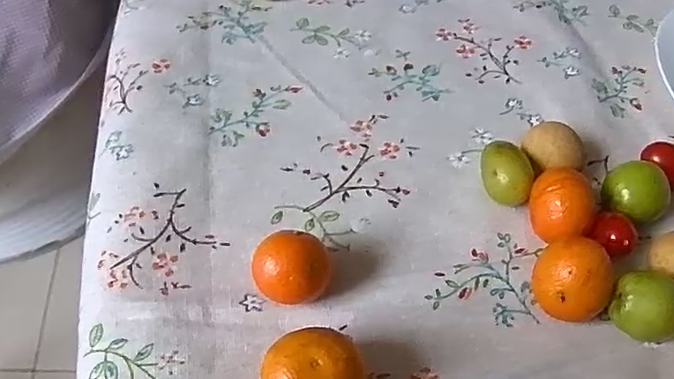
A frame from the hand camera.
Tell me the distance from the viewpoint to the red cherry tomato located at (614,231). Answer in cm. 24.7 cm
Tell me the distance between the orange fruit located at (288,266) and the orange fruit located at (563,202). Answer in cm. 11.3 cm
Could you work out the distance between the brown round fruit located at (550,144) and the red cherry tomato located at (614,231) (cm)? 5.0 cm
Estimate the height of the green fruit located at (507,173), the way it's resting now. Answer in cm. 1.9 cm
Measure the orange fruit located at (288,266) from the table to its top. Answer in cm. 2.4 cm
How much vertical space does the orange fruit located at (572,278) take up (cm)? 2.9 cm
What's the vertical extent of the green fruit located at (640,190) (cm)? 2.3 cm
